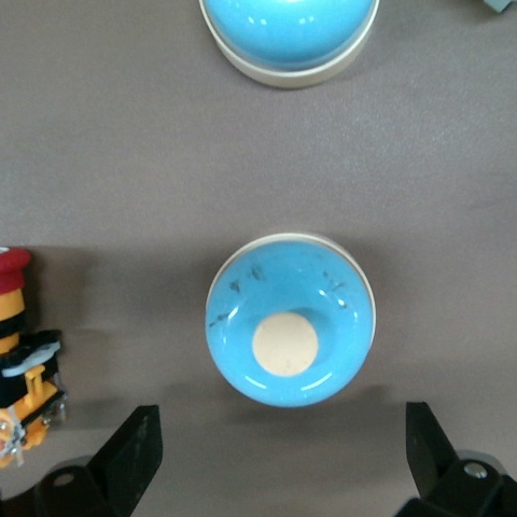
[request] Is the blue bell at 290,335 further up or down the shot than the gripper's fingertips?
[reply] Up.
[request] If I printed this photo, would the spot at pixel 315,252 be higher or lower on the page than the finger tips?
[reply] Higher.
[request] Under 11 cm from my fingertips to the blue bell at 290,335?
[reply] Yep.
